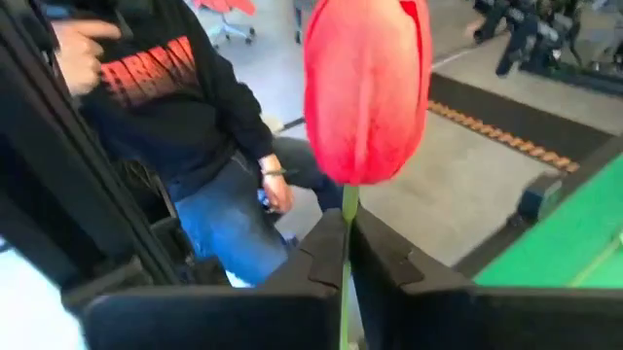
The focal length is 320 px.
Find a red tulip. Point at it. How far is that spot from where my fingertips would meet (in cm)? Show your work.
Where the fingertips would meet: pixel (340, 225), depth ≈ 10.9 cm
Red tulip: pixel (368, 47), depth ≈ 7.6 cm
Forward = object depth - fingertip depth = 7.6 - 10.9 = -3.3 cm
Right of the fingertips ≈ 0.3 cm
Down from the fingertips ≈ -4.9 cm
Total distance = √(forward² + right² + down²) = √((-3.3)² + 0.3² + (-4.9)²) = 5.9 cm
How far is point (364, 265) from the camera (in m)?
0.085
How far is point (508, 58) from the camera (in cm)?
68.4
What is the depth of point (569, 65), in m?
0.746
